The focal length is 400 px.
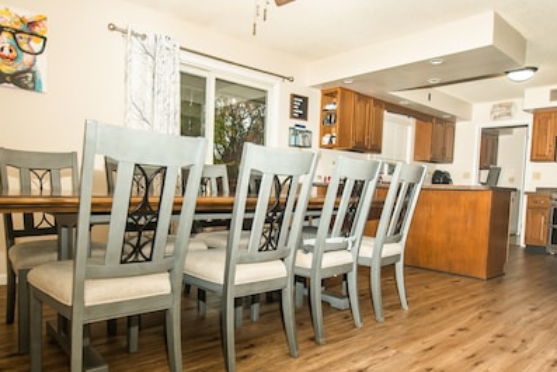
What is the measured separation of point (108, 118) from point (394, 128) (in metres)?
4.83

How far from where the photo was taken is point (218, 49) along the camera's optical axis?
14.1 ft

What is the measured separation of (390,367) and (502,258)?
2.85 metres

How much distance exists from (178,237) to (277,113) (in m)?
3.71

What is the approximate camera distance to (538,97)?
21.0ft

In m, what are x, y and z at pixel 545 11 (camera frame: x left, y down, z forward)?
(-2.29, -1.50, 3.79)

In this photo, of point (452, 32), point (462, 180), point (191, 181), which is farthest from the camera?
point (462, 180)

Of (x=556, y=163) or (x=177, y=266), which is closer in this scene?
(x=177, y=266)

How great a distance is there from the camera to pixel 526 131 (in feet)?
22.7

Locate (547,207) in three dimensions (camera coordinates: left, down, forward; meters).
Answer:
(-3.87, 0.33, 6.18)

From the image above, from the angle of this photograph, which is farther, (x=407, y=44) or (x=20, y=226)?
(x=407, y=44)

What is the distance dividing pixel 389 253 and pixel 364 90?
3.36 meters

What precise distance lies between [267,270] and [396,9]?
117 inches

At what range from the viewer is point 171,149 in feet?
4.33

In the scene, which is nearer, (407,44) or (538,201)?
(407,44)

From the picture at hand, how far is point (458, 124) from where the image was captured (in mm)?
7643

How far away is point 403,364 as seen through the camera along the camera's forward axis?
1921mm

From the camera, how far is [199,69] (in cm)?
426

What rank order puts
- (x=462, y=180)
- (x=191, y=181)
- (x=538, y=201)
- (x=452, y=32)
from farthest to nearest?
(x=462, y=180) → (x=538, y=201) → (x=452, y=32) → (x=191, y=181)

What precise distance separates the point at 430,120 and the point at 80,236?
22.3ft

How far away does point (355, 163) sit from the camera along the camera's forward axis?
2.09m

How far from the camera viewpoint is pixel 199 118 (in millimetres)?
4279

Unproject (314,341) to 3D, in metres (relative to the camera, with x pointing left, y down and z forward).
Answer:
(-0.19, 0.84, 2.11)
